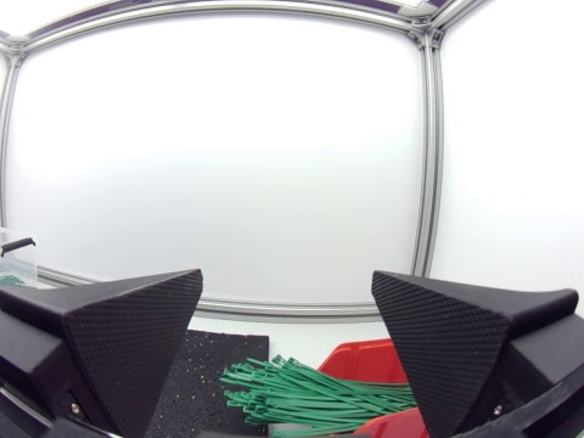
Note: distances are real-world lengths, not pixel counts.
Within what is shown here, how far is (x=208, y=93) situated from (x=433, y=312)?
63.7 centimetres

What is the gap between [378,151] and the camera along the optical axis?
0.617m

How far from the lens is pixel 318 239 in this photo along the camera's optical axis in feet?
2.104

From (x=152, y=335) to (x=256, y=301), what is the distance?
604 millimetres

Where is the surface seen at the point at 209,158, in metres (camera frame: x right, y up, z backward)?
(-0.186, 0.135, -0.595)

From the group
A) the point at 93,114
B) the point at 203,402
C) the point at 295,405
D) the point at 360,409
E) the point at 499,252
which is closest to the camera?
the point at 295,405

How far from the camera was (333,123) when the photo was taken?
0.600 m

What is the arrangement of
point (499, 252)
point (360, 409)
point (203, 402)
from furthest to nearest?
point (499, 252)
point (203, 402)
point (360, 409)

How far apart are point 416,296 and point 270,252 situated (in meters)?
0.578

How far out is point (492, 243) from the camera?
409 millimetres

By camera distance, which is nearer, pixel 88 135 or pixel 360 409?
pixel 360 409

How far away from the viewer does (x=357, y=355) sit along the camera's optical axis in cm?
33.8

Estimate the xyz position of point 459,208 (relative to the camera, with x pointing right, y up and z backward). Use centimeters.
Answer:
(36.0, 1.8, -51.9)

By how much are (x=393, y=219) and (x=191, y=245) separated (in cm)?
48.9

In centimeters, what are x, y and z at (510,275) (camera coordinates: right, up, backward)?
(36.9, -10.1, -35.4)

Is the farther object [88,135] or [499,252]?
[88,135]

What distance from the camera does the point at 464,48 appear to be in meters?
0.436

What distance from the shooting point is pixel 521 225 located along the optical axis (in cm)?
33.7

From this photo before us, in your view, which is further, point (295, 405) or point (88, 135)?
point (88, 135)

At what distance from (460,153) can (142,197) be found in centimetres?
73.7

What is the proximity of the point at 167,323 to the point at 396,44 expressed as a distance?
2.473ft

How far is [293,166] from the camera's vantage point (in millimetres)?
611

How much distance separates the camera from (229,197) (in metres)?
0.613
